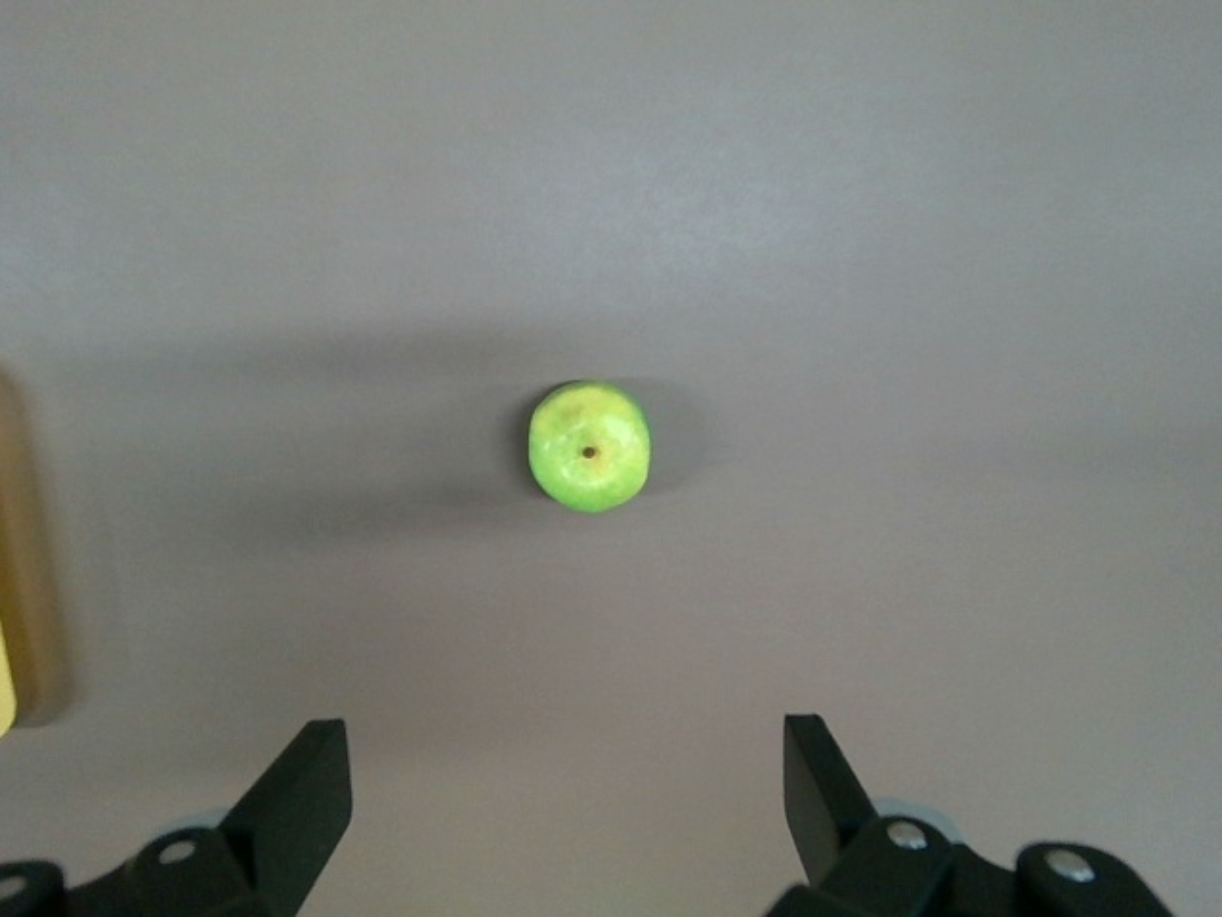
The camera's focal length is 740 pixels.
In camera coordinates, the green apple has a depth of 43.1 centimeters.
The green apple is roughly 7.1 centimeters across.
